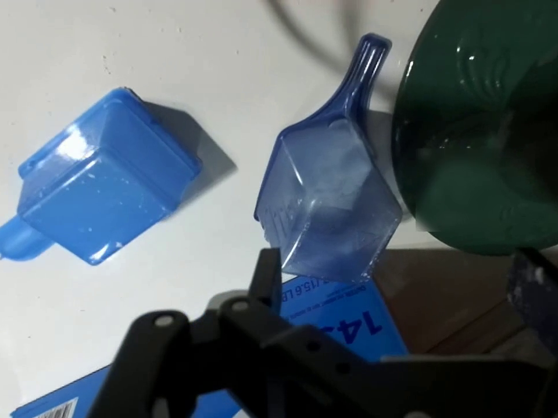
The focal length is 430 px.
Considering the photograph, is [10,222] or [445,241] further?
[445,241]

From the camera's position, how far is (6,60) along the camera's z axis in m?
0.21

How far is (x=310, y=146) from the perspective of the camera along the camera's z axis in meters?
0.22

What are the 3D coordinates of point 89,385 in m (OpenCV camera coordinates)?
(-0.135, 0.128, 0.320)

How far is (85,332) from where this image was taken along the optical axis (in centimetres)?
31.2

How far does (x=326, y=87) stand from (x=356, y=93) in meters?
0.02

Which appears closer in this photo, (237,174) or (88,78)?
(88,78)

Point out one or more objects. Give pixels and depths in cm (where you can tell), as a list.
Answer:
- round green glass lid (477, 146)
- lighter blue scoop (99, 180): 20.2 cm
- blue detergent box (343, 316): 26.2 cm
- translucent dark-blue scoop (329, 197): 19.8 cm

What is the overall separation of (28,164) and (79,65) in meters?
0.06

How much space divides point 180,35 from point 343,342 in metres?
0.19

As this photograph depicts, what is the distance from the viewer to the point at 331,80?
239mm

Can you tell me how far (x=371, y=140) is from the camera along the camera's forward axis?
0.863 ft

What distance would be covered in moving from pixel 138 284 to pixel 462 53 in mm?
249

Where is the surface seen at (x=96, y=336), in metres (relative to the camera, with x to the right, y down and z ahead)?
(-0.129, 0.091, 0.315)

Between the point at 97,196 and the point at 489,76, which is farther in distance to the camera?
the point at 489,76

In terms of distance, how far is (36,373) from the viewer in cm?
32.5

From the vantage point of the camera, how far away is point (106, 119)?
213mm

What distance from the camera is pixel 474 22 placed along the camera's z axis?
221mm
